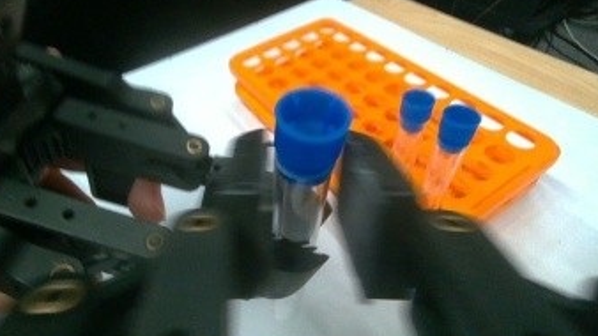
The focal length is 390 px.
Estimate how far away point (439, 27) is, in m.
0.49
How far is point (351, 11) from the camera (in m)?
0.50
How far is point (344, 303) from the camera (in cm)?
23.5
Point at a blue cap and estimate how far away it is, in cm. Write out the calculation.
Pixel: (462, 119)
Edge pixels: (450, 150), (465, 106)
Apparent span = √((465 − 450)² + (150 − 106)²) = 46 px
Actual span ≈ 2.1 cm
Depth = focal length × actual span ÷ apparent span = 390 × 2.1 ÷ 46 = 17.8 cm
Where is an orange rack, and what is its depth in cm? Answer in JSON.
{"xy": [321, 55], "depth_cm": 34.9}
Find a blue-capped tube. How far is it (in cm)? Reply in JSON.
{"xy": [329, 117], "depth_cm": 7.3}
